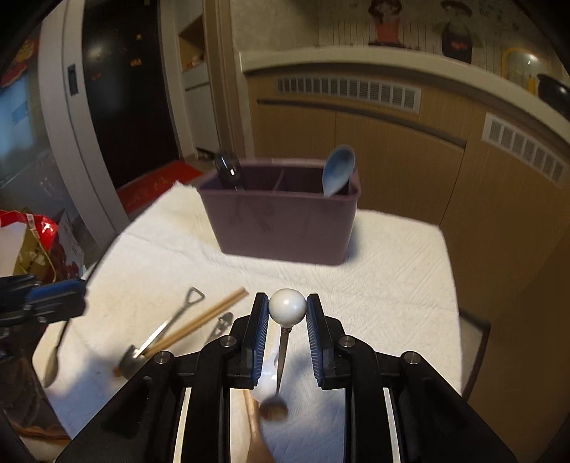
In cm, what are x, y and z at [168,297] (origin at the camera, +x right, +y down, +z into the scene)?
(-15.5, 7.4, 25.5)

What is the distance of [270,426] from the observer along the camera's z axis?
144mm

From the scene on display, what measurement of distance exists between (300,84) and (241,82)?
0.352 meters

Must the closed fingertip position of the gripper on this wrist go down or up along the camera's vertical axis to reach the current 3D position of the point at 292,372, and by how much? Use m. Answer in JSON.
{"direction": "down", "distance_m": 0.090}

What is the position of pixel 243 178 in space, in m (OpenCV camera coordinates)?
(-0.059, -0.089, 0.299)

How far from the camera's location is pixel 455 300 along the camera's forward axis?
0.221 metres

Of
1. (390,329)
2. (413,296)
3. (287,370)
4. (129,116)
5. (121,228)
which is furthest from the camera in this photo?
(129,116)

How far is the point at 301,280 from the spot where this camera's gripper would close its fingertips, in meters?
0.141

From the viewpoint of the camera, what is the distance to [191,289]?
10.42 inches

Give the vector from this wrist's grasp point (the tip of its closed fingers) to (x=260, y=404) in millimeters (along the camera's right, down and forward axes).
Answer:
(-24, 113, 32)

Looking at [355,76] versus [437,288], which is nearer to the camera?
[437,288]

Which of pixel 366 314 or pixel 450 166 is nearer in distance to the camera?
pixel 366 314

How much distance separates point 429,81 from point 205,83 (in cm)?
163.0

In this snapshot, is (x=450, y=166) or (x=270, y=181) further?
(x=450, y=166)

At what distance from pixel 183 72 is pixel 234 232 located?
2207 mm

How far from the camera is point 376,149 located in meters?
0.623

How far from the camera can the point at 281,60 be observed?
2.047 ft

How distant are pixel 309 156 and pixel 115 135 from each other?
2.036 metres

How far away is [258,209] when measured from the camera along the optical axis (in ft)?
0.791

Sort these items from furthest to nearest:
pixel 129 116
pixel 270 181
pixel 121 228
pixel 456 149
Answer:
pixel 129 116 → pixel 121 228 → pixel 456 149 → pixel 270 181

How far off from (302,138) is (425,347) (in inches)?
33.12

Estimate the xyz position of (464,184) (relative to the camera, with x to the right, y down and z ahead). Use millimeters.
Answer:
(504, -161, 451)

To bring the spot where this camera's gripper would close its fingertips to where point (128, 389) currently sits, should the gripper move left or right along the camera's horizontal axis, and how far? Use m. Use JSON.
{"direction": "left", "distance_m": 0.052}

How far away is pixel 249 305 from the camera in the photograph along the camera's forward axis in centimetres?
24.6

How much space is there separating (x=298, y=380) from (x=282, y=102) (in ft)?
3.076

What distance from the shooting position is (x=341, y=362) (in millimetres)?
70

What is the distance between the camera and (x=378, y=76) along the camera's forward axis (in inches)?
18.28
